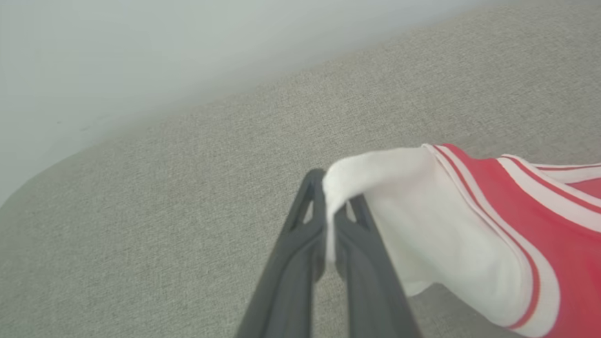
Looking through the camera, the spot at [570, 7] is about 0.323 m away.
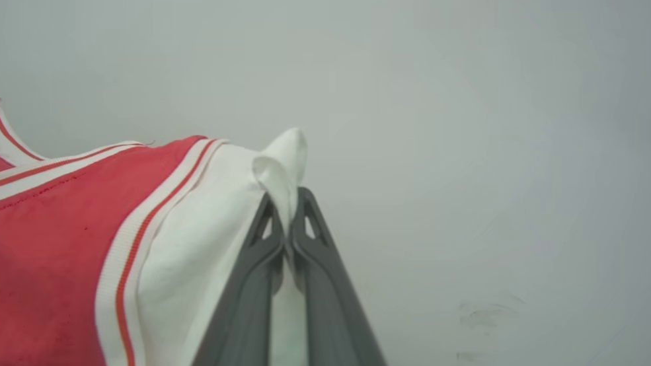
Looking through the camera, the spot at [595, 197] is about 0.486 m away.
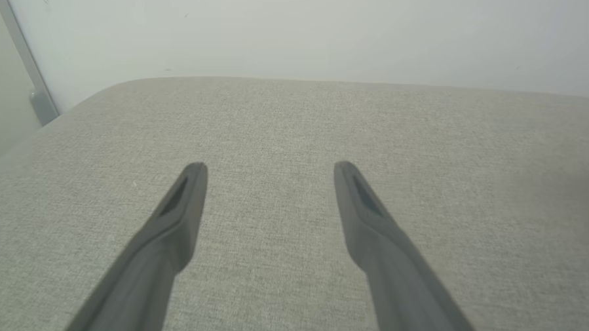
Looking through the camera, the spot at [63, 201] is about 0.252 m away.
